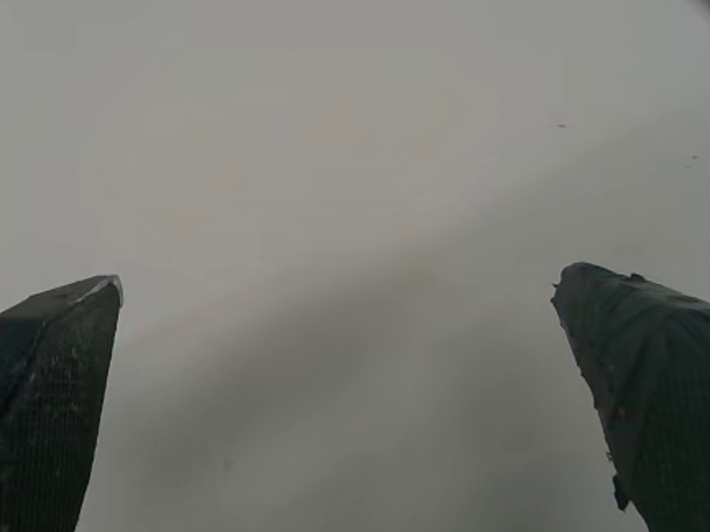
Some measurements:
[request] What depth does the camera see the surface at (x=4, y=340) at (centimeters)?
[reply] 6.8cm
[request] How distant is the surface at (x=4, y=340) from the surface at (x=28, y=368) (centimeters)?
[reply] 0.6cm
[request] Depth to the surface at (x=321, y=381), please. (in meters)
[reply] 0.137m
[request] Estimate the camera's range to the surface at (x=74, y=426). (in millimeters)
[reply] 77mm
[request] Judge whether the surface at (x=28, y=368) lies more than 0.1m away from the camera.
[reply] nope
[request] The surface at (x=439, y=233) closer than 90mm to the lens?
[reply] nope
